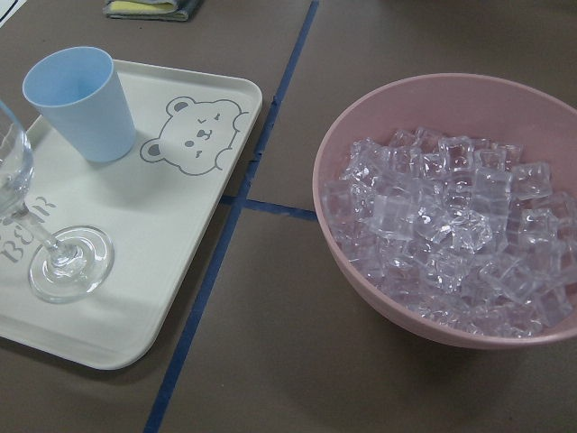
Query: Compute the depth of point (106, 387) in camera coordinates. No need to be exact. Say it as you would aloud.
Result: thirty centimetres
Query: How far away from the viewer does point (499, 135) sit? No need to be exact. Say it as you would aloud.
Result: thirty-three centimetres
Query: Work out how far point (190, 296) is from the camera's viewpoint. No need to be exact. Say it as you would aloud.
Result: thirty-three centimetres
